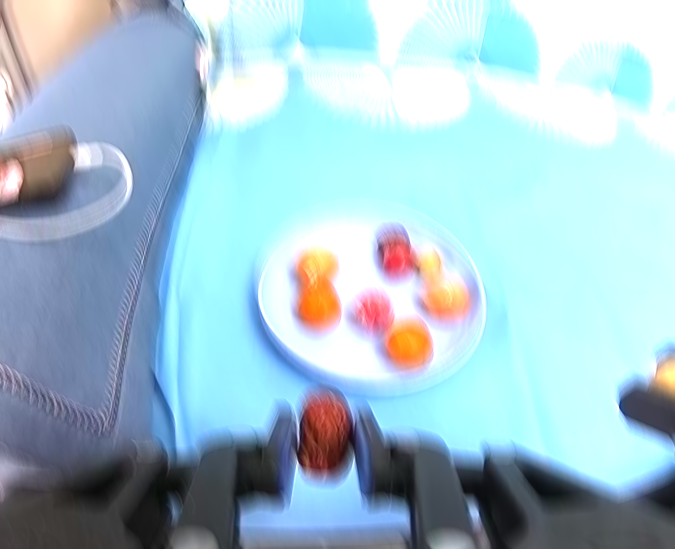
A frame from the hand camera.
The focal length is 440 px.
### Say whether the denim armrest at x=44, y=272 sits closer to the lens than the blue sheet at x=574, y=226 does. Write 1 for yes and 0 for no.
1

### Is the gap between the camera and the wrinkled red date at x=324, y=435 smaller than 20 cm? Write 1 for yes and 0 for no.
1

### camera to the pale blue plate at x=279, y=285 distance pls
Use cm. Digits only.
38.6

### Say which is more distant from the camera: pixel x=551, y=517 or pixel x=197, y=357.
pixel x=197, y=357

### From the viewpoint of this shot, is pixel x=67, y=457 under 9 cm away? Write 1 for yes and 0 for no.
0

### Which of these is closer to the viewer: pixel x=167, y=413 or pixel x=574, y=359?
pixel x=167, y=413

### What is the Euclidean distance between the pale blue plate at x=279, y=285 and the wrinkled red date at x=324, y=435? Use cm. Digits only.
26.8

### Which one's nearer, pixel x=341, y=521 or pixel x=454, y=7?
pixel x=341, y=521

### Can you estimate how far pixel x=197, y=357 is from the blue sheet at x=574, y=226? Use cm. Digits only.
44.0

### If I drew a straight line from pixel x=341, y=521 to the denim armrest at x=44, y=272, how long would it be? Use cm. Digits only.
26.0

